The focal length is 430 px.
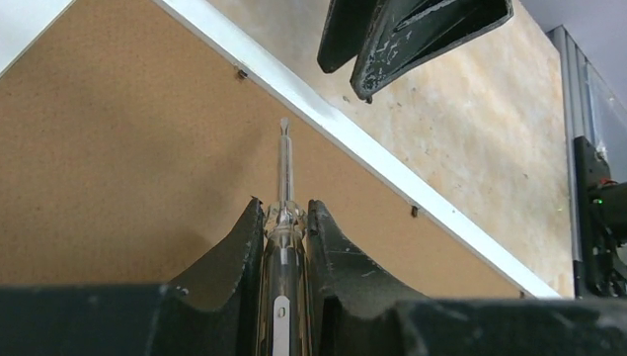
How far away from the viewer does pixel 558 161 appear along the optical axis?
48.7cm

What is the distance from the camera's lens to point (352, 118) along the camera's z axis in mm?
277

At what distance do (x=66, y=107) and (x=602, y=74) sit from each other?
2.608ft

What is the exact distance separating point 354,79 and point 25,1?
0.139m

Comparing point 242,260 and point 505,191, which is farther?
point 505,191

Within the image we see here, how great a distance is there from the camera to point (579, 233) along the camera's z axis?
0.458 metres

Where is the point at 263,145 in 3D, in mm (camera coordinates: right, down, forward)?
(-24, -15, 197)

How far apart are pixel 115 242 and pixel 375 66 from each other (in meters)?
0.137

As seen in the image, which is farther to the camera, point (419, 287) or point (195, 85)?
point (419, 287)

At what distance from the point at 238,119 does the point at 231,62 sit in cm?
2.8

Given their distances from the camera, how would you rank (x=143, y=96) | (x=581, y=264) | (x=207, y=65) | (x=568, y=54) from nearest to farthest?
(x=143, y=96) → (x=207, y=65) → (x=581, y=264) → (x=568, y=54)

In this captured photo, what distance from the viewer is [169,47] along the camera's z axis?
178mm

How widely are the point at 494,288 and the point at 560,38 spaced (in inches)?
20.36

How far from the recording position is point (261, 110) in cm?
20.2

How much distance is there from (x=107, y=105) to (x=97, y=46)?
0.079 feet

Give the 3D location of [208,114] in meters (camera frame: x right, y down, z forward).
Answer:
(-0.046, -0.028, 0.183)

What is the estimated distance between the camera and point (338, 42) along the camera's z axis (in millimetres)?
230

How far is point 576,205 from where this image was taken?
478 millimetres

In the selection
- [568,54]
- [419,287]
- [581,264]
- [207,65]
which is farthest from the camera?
[568,54]

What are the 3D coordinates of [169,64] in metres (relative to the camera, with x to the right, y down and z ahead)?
(-0.062, -0.048, 0.176)

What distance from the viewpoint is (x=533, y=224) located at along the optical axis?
1.316ft

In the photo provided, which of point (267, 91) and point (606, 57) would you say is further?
point (606, 57)

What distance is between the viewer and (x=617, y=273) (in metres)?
0.450
